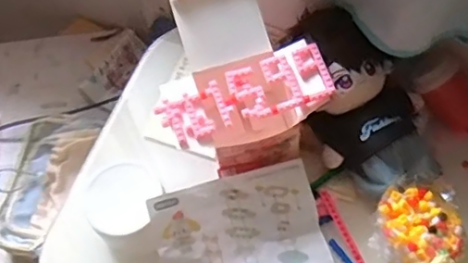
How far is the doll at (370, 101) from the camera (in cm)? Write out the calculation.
Edges: (316, 8), (382, 195)
Physical size ≈ 21.8 cm
Size in the image = √((382 − 316)² + (195 − 8)²) = 198 px
Focal length ≈ 570 px
Depth = focal length × physical size / size in the image = 570 × 21.8 / 198 = 62.8 cm
